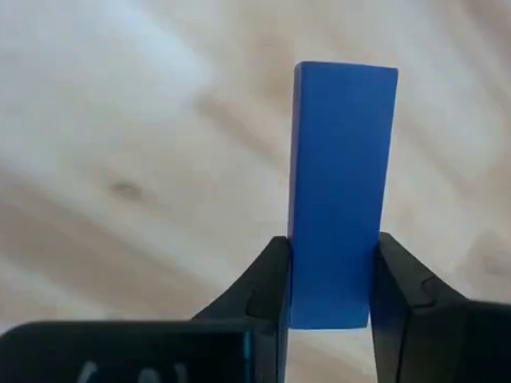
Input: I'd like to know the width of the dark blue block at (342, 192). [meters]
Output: 0.024 m
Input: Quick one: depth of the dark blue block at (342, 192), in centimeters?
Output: 9.0 cm
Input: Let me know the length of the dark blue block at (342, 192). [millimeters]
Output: 71 mm
